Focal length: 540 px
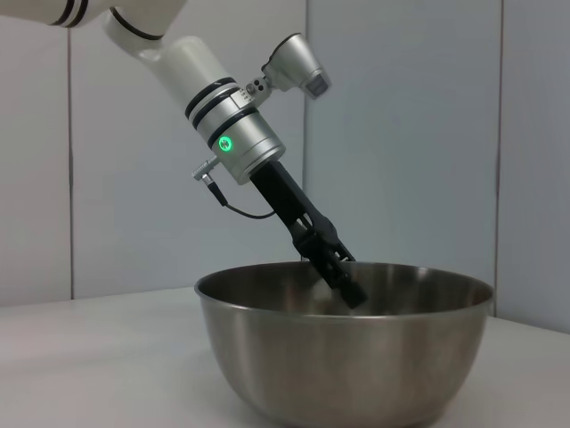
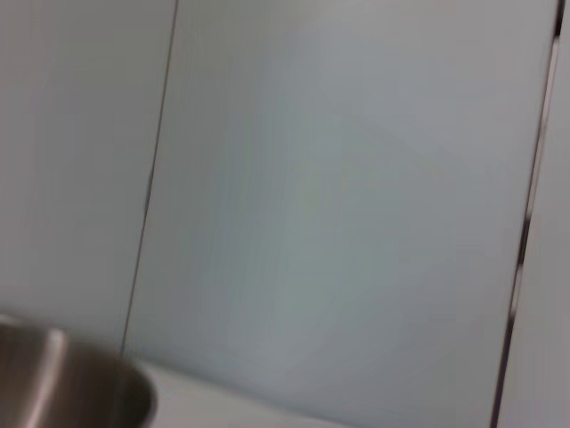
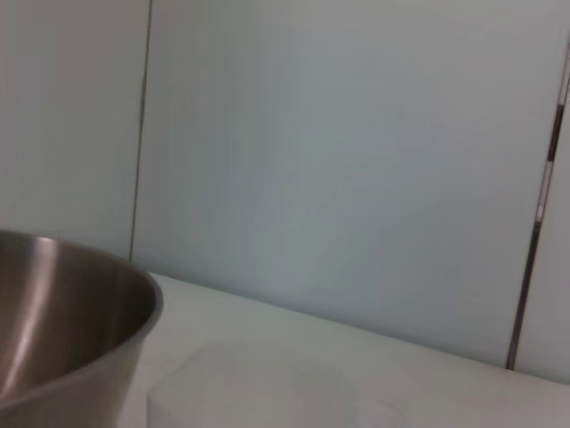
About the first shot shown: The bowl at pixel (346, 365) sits thirteen inches from the camera.
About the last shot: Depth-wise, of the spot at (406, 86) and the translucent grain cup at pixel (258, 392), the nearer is the translucent grain cup at pixel (258, 392).
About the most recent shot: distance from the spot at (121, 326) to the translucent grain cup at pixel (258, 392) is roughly five inches
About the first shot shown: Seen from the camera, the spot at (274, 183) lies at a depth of nineteen inches.
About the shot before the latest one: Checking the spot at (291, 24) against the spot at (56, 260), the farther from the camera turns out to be the spot at (56, 260).
